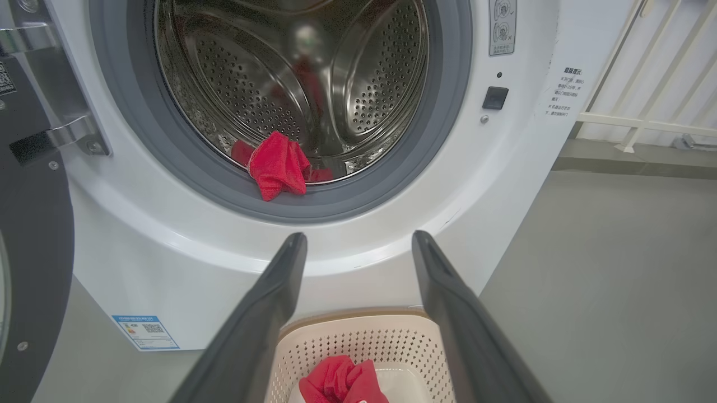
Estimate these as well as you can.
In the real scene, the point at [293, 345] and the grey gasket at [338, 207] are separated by 22.7 cm, point to point.
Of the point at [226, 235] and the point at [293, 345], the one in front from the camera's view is the point at [226, 235].
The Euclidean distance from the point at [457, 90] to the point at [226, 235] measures 31.0 cm.
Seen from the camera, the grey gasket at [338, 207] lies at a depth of 33.3 cm.
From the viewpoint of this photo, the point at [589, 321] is 58.0 cm away.
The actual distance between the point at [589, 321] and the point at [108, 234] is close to 87.5 cm.
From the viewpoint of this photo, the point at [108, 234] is 29.8 cm away.
